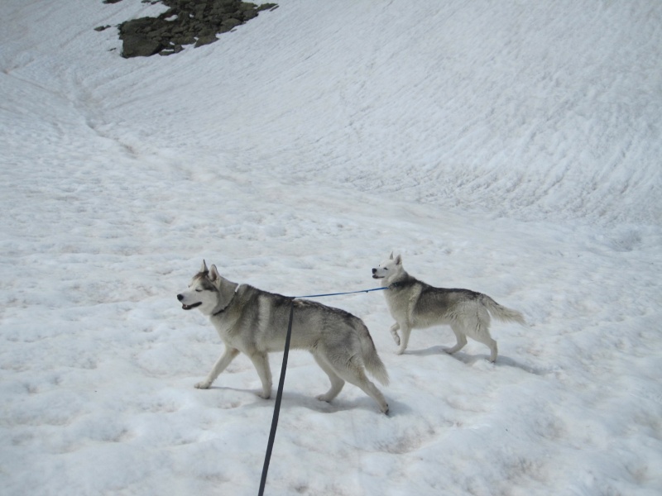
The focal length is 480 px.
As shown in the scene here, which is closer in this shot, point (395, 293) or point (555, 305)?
point (395, 293)

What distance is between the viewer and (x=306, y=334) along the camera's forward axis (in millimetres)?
5582

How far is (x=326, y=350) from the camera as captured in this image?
5.52m

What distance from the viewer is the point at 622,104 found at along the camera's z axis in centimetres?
2252

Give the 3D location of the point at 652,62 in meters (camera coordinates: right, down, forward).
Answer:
(16.18, -9.35, 24.22)

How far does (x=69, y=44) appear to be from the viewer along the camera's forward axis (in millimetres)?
36156

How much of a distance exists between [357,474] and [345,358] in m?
1.37

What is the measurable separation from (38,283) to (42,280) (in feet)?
0.59

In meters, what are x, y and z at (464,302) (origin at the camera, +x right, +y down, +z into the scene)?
(2.10, 0.85, 7.55)

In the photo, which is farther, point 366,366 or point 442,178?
point 442,178

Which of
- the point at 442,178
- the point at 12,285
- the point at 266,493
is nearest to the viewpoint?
the point at 266,493

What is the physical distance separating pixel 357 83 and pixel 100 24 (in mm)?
25392

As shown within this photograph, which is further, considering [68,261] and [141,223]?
[141,223]

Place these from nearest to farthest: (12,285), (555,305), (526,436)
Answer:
(526,436) → (12,285) → (555,305)

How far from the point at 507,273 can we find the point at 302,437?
27.9 ft

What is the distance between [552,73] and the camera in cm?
2480

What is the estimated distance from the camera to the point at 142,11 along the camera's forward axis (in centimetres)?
4234

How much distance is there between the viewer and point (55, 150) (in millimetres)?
17641

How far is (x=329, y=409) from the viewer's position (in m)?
5.62

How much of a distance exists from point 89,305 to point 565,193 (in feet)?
56.6

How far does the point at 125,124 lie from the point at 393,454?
23602mm

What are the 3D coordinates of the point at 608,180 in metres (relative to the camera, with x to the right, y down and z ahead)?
(11.17, -2.71, 19.36)

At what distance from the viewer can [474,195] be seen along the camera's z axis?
1886cm
